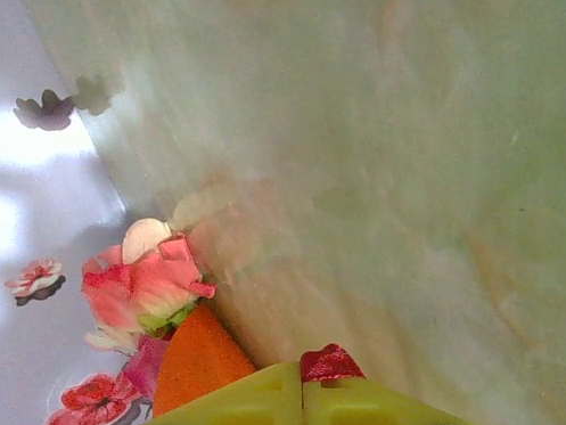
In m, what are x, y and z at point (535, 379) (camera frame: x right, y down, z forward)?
(0.047, 0.031, 0.082)

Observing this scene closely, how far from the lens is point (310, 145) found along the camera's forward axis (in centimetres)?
10.5

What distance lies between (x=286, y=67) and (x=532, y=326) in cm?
7.1

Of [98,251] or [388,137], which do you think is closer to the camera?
[388,137]

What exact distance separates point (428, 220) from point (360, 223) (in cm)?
2.2

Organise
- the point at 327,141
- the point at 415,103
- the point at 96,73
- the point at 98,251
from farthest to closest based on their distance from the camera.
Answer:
the point at 98,251 → the point at 96,73 → the point at 327,141 → the point at 415,103

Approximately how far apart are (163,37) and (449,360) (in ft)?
0.42

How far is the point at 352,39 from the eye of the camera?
0.08m

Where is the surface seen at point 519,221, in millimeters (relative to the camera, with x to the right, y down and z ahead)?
(37, 1, 67)

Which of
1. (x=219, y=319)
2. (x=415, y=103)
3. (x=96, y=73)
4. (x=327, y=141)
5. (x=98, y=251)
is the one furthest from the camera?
(x=98, y=251)

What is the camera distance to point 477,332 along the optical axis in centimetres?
8.9

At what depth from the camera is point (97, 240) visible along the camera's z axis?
40.5 centimetres

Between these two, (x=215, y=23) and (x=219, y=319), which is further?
(x=219, y=319)

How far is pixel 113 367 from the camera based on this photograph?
0.45 metres

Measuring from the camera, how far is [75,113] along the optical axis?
1.189ft

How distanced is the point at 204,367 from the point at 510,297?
0.20 m

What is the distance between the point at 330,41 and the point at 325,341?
0.11 metres

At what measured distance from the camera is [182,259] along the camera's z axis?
25.5 centimetres

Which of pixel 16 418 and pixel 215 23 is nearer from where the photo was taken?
pixel 215 23

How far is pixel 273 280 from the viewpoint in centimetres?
17.5

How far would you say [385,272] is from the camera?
10.6 centimetres

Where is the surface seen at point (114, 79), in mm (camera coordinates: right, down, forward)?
(-83, -66, 219)

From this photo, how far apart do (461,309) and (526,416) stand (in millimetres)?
26
